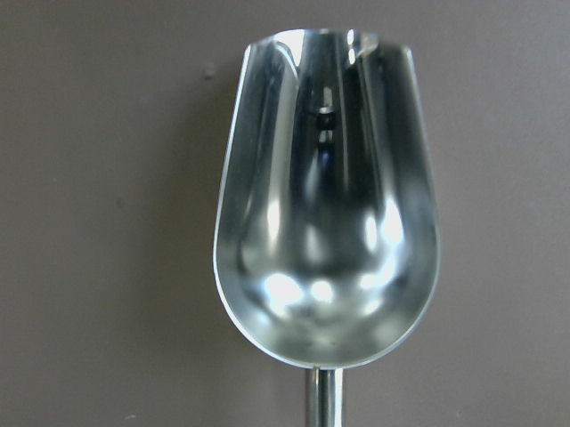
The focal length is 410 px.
Operator: Do you think pixel (171,49) or pixel (391,378) is closer to the camera?
Robot: Pixel (171,49).
Operator: does pixel (78,405) exceed 12 cm in distance from the camera
Robot: Yes.
Operator: Is pixel (173,44) more in the foreground than pixel (466,294)?
Robot: Yes.
Operator: Estimate how far from the lens pixel (337,173) is.
Robot: Around 16.0 cm.
Operator: What's the camera's distance to pixel (205,369)?
Robot: Around 22.6 cm.
Operator: distance from pixel (466,294) to pixel (205,369)?
Robot: Around 14.5 cm.
Operator: Distance from pixel (391,378) to pixel (171,49)?
Robot: Around 20.3 cm.
